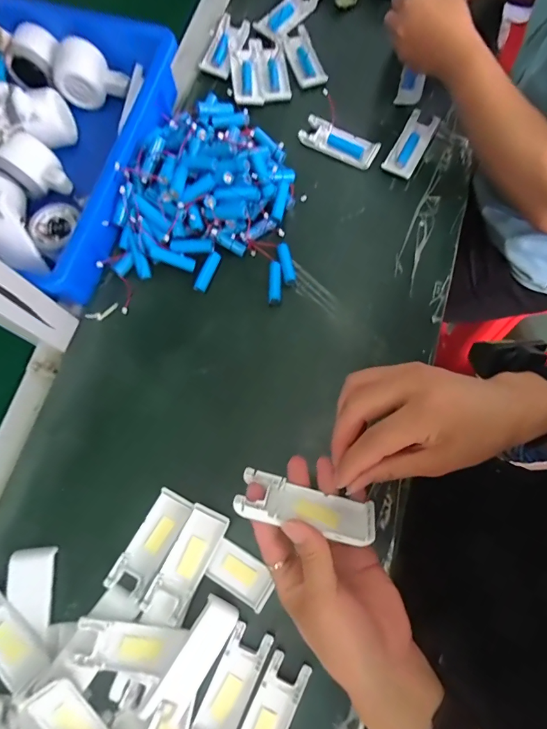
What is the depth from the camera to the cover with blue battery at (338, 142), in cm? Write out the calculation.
Opposite edges: (300, 130), (373, 161)
Physical size across the line of sight ≈ 10.4 cm
Size in pixels = √((373 − 300)² + (161 − 130)²) = 79 px
Focal length ≈ 400 px
Distance from the camera = focal length × physical size / size in pixels = 400 × 10.4 / 79 = 52.7 cm
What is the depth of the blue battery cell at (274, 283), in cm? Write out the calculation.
Opposite edges: (276, 260), (274, 305)
Physical size across the line of sight ≈ 5.3 cm
Size in pixels = √((276 − 274)² + (305 − 260)²) = 45 px
Distance from the camera = focal length × physical size / size in pixels = 400 × 5.3 / 45 = 47.1 cm
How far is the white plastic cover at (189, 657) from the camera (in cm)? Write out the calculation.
Opposite edges: (219, 597), (146, 719)
Physical size across the line of sight ≈ 12.9 cm
Size in pixels = √((219 − 146)² + (719 − 597)²) = 142 px
Distance from the camera = focal length × physical size / size in pixels = 400 × 12.9 / 142 = 36.3 cm
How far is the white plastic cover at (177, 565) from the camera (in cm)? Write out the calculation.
Opposite edges: (210, 509), (156, 625)
Physical size across the line of sight ≈ 12.3 cm
Size in pixels = √((210 − 156)² + (625 − 509)²) = 128 px
Distance from the camera = focal length × physical size / size in pixels = 400 × 12.3 / 128 = 38.4 cm
